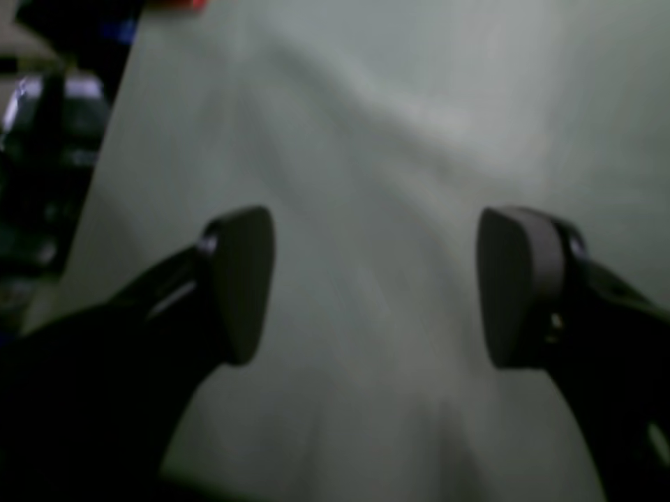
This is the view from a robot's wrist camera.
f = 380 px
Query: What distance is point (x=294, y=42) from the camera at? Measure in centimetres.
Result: 29.9 centimeters
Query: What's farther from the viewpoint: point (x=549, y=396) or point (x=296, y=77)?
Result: point (x=296, y=77)
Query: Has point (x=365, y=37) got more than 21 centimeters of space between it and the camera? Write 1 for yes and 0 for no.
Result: 1
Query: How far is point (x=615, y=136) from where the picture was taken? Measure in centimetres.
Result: 20.3 centimeters
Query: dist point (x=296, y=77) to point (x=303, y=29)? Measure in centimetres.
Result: 4.2 centimeters
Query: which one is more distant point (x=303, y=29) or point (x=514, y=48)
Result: point (x=303, y=29)
